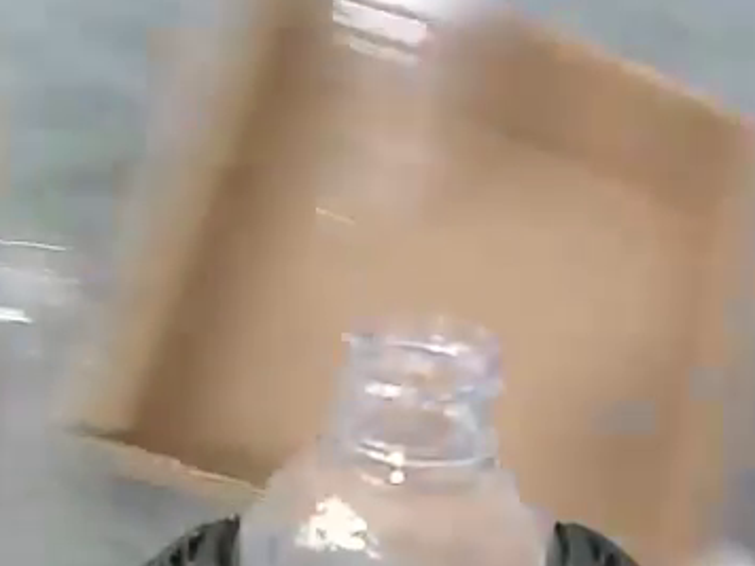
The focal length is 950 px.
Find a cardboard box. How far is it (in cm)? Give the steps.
Pixel: (594, 232)
Edges: (148, 184), (754, 355)
Apparent size = √((754 - 148)² + (355 - 184)²) = 630 px
Real size ≈ 20.7 cm
Depth = focal length · real size / apparent size = 950 · 20.7 / 630 = 31.2 cm
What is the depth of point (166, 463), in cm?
26.1
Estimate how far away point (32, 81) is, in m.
0.301
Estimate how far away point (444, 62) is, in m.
0.324
